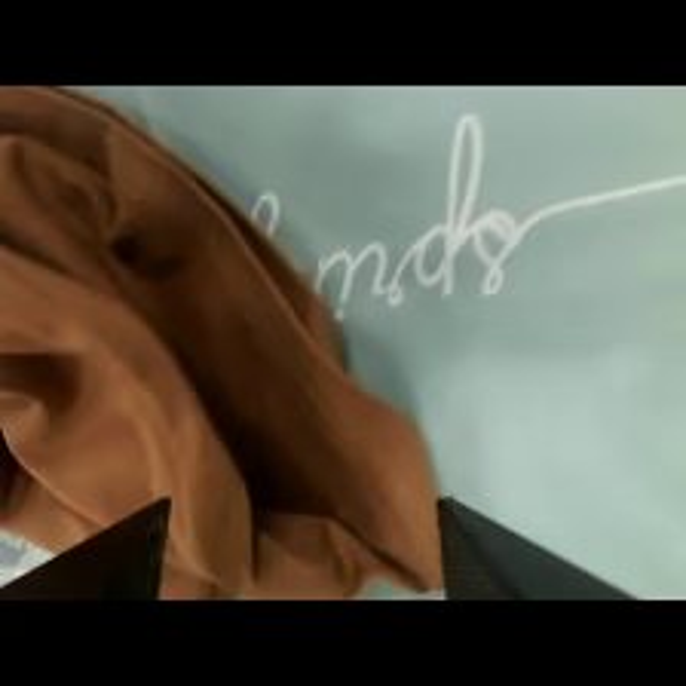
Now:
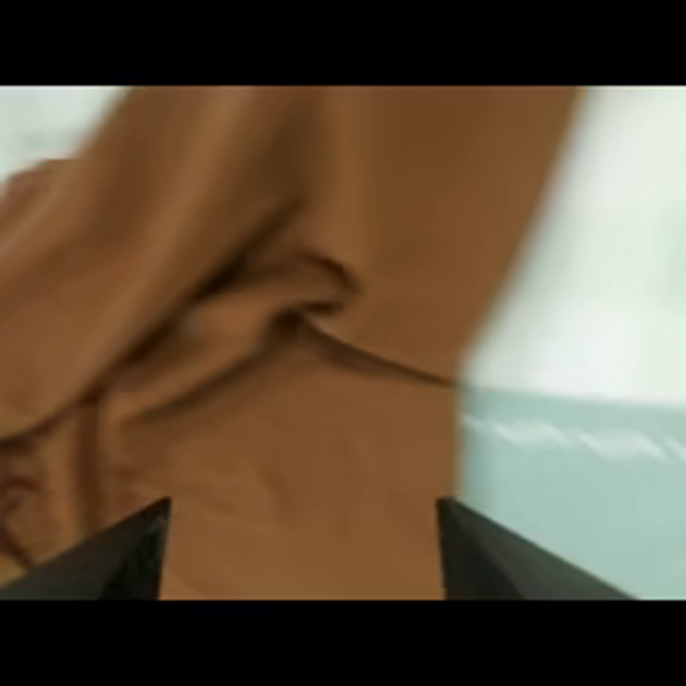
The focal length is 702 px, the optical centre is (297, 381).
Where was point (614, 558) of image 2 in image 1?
out of view
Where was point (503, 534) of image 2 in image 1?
on the gripper
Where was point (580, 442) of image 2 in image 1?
out of view
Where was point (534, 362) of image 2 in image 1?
out of view
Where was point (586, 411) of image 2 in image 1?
out of view
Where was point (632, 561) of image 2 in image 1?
out of view
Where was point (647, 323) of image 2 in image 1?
out of view
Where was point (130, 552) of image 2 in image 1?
on the gripper
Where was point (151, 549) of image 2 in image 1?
on the gripper
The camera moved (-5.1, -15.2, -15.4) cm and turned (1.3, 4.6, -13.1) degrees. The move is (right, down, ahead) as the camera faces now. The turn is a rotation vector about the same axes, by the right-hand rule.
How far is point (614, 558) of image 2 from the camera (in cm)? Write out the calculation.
Same point in image 1: out of view, so can't triangulate
Depth ≈ 29.9 cm
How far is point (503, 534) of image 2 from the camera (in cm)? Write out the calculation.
Same point in image 1: it moves with the camera, so can't triangulate
Depth ≈ 16.7 cm
